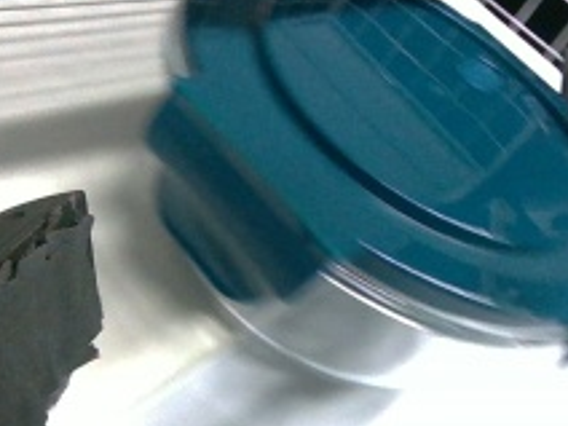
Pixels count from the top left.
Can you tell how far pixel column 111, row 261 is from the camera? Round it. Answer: 17cm
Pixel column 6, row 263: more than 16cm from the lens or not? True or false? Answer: False
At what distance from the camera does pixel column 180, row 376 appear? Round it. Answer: 17cm
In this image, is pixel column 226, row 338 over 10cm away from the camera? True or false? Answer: True
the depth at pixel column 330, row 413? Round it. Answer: 18cm
